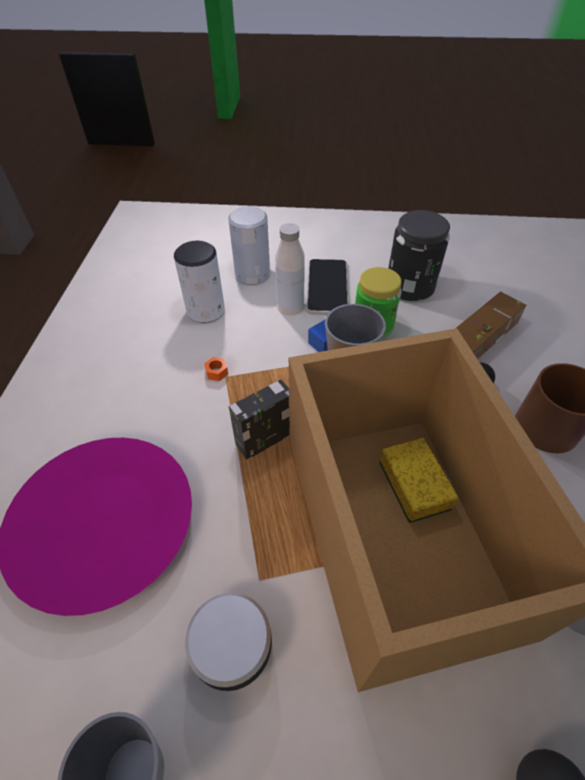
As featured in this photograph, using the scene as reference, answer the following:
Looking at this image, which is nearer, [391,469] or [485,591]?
[485,591]

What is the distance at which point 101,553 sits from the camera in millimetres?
556

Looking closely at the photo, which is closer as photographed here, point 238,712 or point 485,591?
point 238,712

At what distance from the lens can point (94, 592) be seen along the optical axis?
52.1 centimetres

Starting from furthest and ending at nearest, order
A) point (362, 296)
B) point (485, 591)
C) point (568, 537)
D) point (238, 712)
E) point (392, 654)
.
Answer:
point (362, 296) → point (485, 591) → point (238, 712) → point (568, 537) → point (392, 654)

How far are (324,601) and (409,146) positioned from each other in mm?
2728

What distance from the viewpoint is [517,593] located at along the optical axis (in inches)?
19.75

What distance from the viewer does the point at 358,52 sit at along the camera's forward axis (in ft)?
12.133

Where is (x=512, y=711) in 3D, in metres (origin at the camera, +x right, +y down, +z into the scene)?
(0.211, 0.310, 0.459)

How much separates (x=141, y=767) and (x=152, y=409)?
0.414 m

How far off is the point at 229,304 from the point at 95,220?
1.693 m

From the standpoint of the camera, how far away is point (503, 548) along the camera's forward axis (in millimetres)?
513

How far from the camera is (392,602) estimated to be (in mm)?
520

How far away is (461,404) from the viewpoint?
0.548m

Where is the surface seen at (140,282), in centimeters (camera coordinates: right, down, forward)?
(-28.1, -19.9, 88.3)

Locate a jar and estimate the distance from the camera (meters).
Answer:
(419, 252), 0.760 meters

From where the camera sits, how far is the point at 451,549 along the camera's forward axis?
55.7 centimetres

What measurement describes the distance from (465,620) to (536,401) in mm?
355
